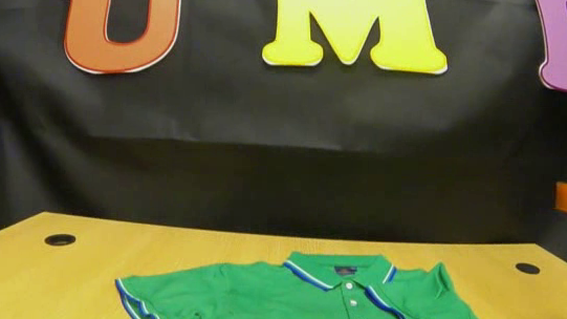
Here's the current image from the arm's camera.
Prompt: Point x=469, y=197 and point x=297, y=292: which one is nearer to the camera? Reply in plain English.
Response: Point x=297, y=292 is the nearer one.

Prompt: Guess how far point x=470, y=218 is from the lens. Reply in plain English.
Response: Approximately 23 inches.

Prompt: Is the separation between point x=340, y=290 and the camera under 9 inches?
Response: no

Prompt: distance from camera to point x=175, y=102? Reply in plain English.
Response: It's 23 inches away.

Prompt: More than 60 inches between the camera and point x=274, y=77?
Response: no

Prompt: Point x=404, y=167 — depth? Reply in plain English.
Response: 23 inches or so.

